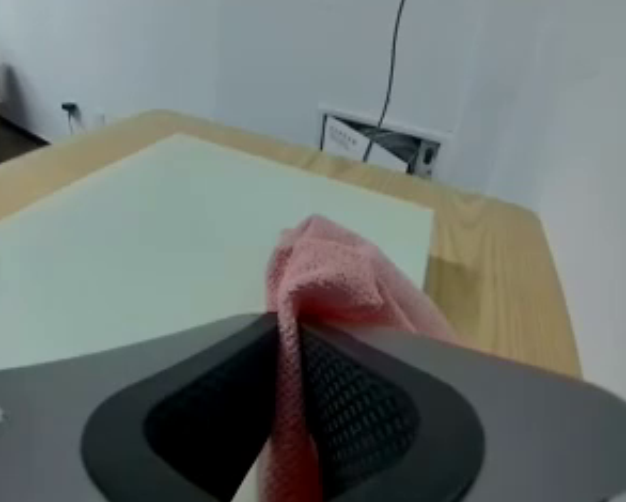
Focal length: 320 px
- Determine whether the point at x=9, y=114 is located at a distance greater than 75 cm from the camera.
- yes
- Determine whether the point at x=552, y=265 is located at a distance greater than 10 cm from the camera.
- yes
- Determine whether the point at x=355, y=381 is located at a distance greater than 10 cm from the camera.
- no
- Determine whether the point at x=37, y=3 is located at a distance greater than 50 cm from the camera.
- yes
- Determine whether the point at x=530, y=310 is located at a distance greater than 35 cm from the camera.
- no
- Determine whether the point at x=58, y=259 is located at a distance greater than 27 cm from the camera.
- no
